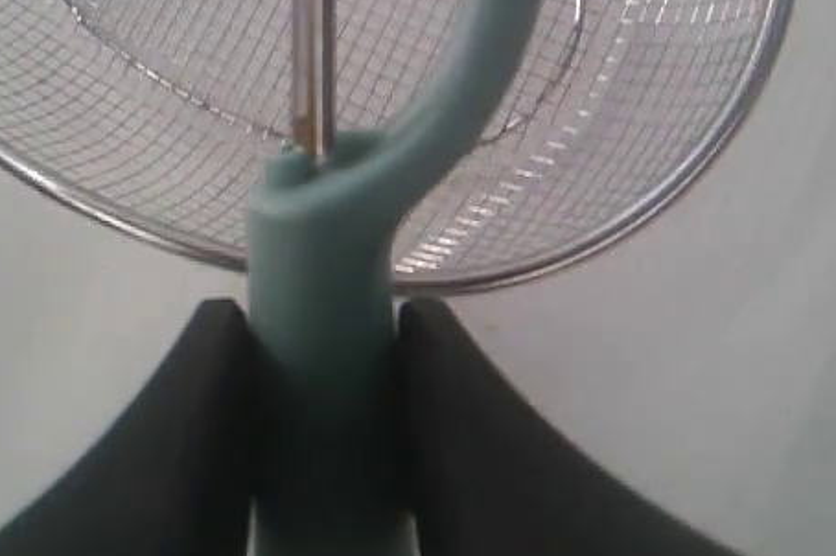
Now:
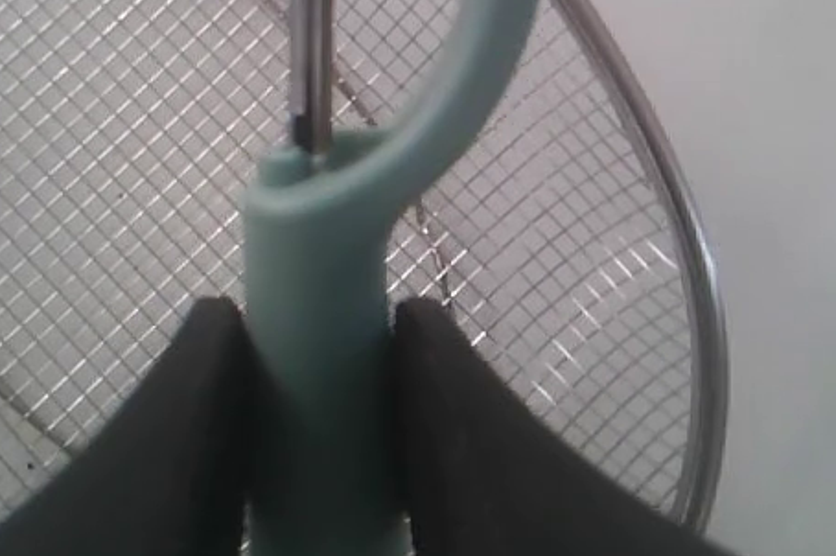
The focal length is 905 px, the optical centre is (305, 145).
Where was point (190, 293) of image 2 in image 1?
[352, 18]
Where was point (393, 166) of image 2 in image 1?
moved
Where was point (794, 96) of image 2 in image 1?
out of view
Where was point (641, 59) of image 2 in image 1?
out of view
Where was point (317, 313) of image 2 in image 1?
moved
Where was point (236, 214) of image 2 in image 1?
out of view
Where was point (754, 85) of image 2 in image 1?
out of view
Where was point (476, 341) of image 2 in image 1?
out of view
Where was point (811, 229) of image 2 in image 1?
out of view
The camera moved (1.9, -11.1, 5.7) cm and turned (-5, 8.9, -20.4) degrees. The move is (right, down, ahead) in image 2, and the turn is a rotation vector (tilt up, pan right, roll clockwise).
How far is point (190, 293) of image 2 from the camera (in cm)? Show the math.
Match in image 1: (352, 18)
Lens distortion: small
Corrected for the turn = (352, 18) rotated by (5, -8.9, 20.4) degrees = (270, -62)
Disparity in y = -62 − 293 = -355 px
Pixels from centre = -62 − 145 = -207 px
Depth = (focal length × move down − pixels from centre × move ahead) / disparity = (905 × (-11.1) − (-207) × 5.7) / (-355) = (-10045.5 − (-1179.9)) / (-355) = -8865.6 / (-355) = 25.0 cm
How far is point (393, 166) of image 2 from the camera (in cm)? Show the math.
Match in image 1: it moved, so can't triangulate
Estimated depth ≈ 10.1 cm
